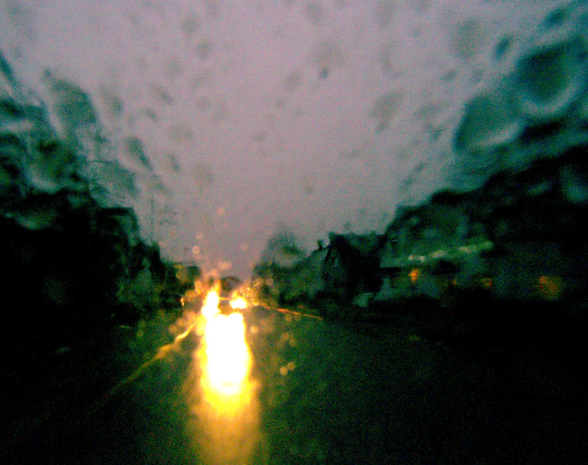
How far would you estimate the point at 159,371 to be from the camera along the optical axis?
6756 mm

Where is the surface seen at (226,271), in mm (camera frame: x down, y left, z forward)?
(2591, 4648, 23281)

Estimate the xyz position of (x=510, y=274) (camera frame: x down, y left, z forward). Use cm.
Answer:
(254, -1190, 2160)

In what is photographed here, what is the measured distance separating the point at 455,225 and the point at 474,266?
3390 millimetres

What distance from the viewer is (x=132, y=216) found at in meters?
32.8

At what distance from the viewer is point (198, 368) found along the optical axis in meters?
7.08

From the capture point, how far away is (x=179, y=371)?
268 inches

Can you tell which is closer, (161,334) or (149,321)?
(161,334)

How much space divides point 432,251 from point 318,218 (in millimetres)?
9944

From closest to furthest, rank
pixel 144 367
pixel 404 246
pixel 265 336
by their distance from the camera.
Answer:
pixel 144 367, pixel 265 336, pixel 404 246

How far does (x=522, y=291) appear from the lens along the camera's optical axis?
2081cm

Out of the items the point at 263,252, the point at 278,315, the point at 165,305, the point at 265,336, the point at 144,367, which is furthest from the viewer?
the point at 263,252

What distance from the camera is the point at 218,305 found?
22.9 metres

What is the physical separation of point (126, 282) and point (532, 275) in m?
28.2

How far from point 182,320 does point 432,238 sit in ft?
64.1

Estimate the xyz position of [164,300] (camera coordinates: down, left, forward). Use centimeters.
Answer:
(524, 1031, 2606)

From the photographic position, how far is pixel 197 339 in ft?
39.0

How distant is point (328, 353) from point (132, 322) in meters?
13.8

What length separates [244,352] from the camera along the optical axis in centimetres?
831

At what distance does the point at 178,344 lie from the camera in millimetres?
10444

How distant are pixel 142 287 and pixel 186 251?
54.9 ft

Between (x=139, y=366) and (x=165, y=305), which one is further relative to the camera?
(x=165, y=305)

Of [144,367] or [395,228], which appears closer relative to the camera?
[144,367]
